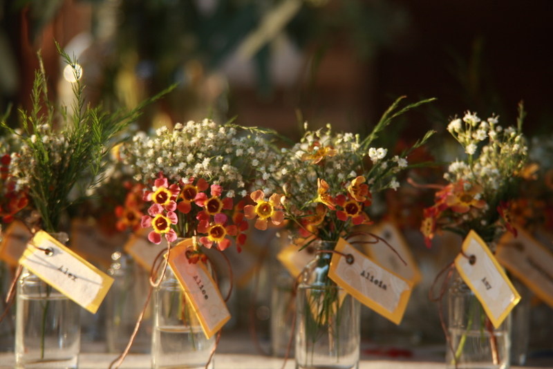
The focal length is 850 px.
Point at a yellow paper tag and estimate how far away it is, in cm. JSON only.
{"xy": [199, 289], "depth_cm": 38.6}
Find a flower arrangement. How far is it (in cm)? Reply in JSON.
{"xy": [329, 180], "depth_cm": 38.9}
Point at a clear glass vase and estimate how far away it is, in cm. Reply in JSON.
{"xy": [127, 305], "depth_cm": 46.9}
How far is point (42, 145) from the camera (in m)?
0.382
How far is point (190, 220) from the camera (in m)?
0.392
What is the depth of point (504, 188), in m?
0.407
